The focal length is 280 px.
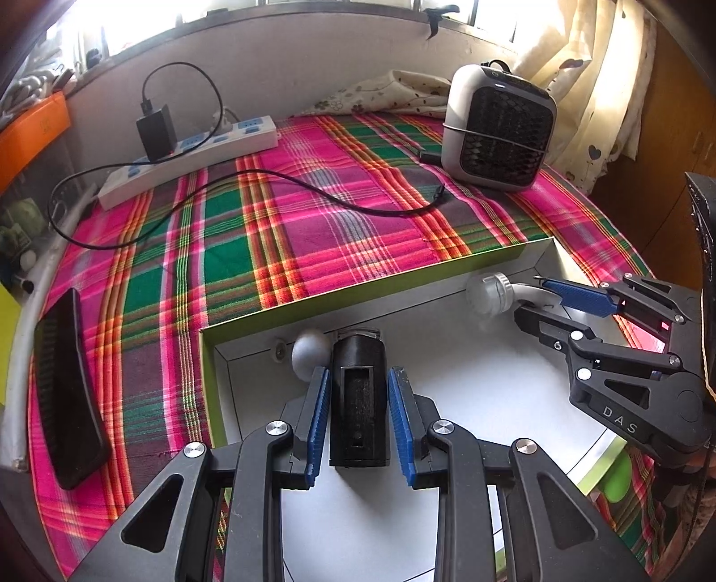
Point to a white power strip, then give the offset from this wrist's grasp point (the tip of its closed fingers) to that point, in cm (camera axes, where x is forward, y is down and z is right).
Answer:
(188, 157), offset (11.5, -20.8, -19.8)

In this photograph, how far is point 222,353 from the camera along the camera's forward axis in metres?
0.130

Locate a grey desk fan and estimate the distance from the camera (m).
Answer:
(497, 130), 0.199 m

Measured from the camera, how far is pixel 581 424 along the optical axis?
0.121 metres

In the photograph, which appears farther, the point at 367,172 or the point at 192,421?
the point at 367,172

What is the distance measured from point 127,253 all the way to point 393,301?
0.236 meters

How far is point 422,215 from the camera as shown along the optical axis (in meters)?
0.216

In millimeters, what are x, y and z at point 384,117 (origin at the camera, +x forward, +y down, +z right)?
(373, -305, 44)

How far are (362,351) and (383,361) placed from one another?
12mm

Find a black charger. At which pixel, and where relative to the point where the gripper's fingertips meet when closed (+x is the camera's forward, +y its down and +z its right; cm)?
(157,130), offset (8.1, -24.1, -23.6)

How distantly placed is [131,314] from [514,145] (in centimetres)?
36.3

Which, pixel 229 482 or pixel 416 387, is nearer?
pixel 229 482

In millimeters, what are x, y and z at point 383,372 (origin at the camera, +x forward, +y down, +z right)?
(122, 31, 12)

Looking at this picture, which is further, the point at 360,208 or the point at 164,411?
the point at 360,208

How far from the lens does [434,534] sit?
93 mm

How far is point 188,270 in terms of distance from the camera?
17.4 centimetres

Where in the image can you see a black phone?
(67, 394)

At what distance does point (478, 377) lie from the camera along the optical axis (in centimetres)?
14.1

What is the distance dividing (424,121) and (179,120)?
0.409 m

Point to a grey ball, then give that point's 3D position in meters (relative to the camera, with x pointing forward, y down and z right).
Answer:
(311,352), at (0.121, 0.021, -0.020)

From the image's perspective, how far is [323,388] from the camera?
4.04 inches

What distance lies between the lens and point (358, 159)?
0.898 feet
